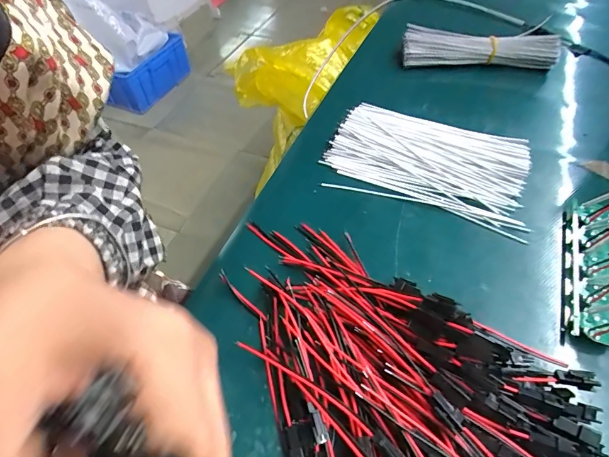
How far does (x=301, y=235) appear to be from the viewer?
279 mm

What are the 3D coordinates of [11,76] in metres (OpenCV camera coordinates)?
(-0.143, -0.074, 0.194)

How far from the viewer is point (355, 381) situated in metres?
0.20

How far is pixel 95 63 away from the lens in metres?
0.26

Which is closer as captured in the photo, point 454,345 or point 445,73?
point 454,345

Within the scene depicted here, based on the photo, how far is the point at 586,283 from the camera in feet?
0.78

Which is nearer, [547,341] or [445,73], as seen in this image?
[547,341]

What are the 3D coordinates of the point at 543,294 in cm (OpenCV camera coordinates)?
(14.6, 4.0, 24.4)

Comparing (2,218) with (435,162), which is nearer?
(2,218)

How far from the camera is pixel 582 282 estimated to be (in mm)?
238

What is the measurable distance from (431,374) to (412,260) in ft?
0.28

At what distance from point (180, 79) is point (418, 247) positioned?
5.425ft

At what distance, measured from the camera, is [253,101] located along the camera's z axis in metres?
0.81

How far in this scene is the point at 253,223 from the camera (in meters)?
0.29

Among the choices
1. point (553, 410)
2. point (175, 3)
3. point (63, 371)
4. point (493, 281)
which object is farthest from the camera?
point (175, 3)

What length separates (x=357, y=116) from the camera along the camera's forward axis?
0.33 m

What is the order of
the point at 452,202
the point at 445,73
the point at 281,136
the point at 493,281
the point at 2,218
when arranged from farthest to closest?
1. the point at 281,136
2. the point at 445,73
3. the point at 452,202
4. the point at 493,281
5. the point at 2,218

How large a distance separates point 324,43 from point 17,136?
2.392 ft

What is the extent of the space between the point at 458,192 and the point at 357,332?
0.14 metres

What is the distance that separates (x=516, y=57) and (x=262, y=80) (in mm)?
526

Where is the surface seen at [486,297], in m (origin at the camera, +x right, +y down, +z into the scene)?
(0.113, 0.043, 0.247)

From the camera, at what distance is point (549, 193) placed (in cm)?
29.4
